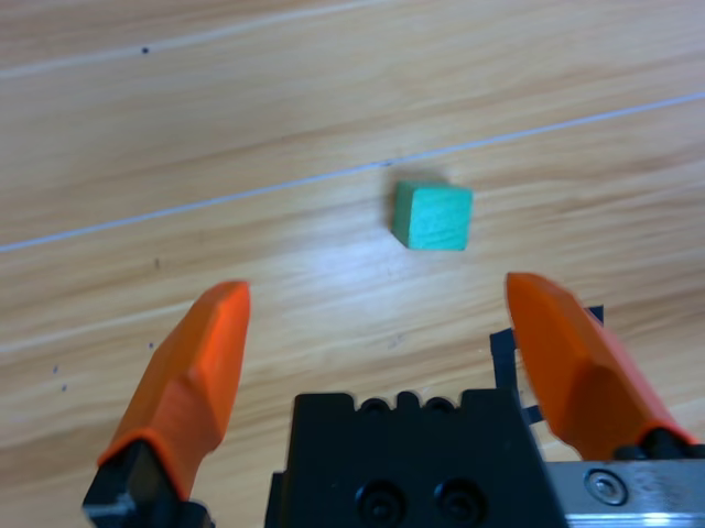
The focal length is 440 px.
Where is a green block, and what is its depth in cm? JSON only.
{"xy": [432, 211], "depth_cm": 27.4}
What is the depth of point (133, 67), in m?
0.259
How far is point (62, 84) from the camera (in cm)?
25.6
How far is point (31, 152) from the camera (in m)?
0.265
